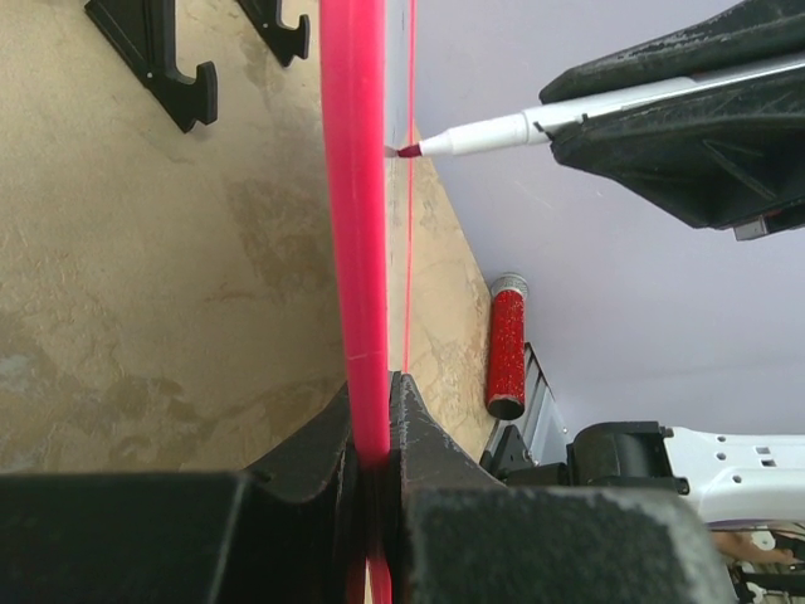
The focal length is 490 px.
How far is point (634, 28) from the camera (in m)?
0.543
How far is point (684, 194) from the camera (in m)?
0.162
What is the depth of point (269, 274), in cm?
29.7
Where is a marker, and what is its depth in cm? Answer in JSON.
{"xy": [532, 126], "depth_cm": 13.3}
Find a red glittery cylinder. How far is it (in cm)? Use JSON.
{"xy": [510, 290], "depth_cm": 64.7}
